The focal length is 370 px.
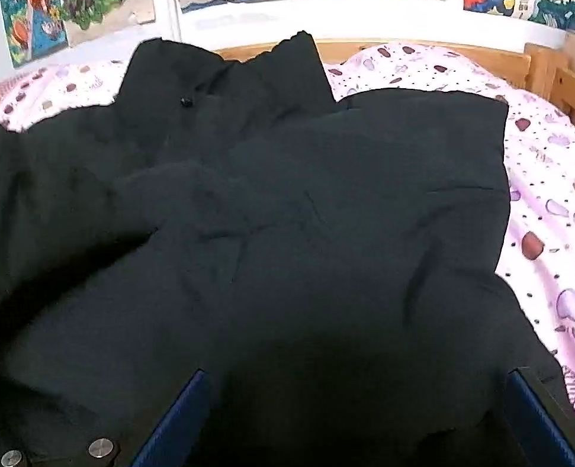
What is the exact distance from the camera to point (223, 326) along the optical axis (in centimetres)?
15.0

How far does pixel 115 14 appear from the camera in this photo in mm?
630

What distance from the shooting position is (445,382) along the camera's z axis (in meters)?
0.115

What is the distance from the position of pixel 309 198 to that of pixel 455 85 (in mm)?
261

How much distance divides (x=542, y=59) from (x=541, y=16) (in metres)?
0.119

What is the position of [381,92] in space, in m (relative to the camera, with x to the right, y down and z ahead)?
(0.076, -0.123, 0.290)

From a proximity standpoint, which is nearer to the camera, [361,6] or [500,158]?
[500,158]

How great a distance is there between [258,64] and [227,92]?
47mm

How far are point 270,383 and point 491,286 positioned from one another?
4.06 inches

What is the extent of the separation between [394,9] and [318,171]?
533mm

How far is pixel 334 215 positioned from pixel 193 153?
0.588ft

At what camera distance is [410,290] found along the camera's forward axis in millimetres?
146

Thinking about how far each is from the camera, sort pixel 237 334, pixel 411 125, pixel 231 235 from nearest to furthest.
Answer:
1. pixel 237 334
2. pixel 231 235
3. pixel 411 125

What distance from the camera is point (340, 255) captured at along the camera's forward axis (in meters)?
0.168

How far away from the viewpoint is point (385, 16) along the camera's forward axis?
1.882 feet

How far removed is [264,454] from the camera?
0.366 ft

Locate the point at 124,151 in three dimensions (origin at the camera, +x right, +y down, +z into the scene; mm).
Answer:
(-162, -81, 328)

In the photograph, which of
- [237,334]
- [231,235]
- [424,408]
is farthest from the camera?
[231,235]

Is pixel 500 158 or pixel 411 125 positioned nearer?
pixel 500 158

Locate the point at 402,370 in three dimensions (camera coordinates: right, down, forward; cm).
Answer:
(4.1, 5.0, 12.3)

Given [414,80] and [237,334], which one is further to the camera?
[414,80]

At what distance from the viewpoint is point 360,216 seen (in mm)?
183

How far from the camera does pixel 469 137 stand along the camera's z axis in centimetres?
20.8
